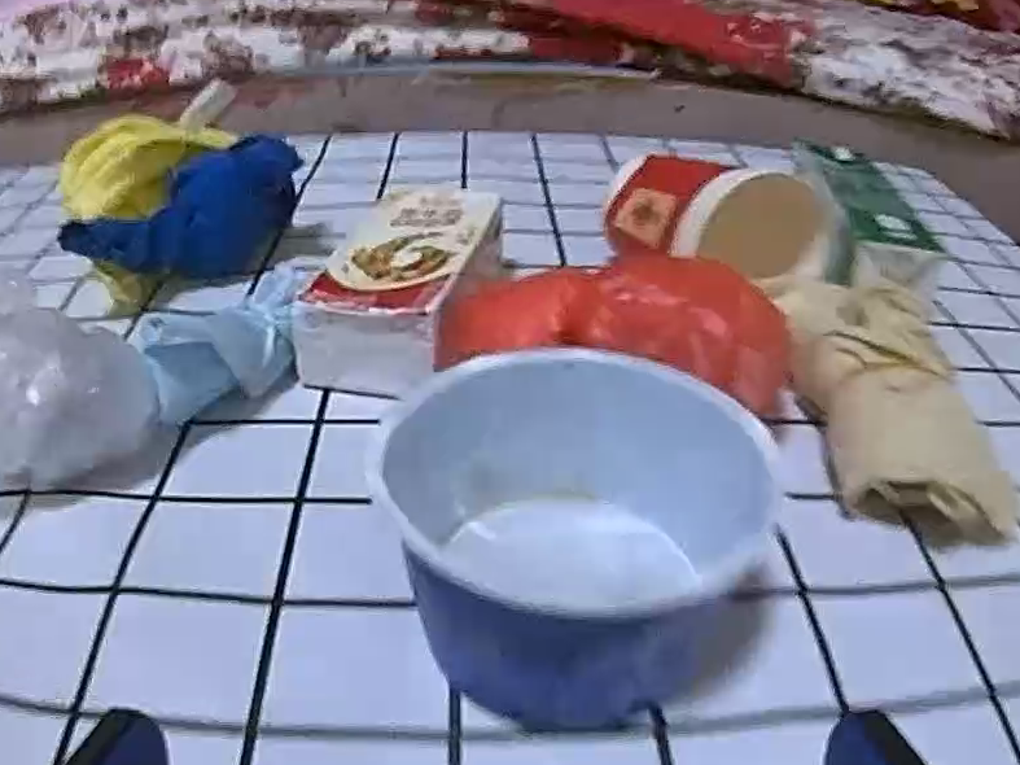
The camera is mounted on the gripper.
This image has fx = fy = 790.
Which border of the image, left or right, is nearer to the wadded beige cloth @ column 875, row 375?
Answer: Right.
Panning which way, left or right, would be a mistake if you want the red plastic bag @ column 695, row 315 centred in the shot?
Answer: Left.
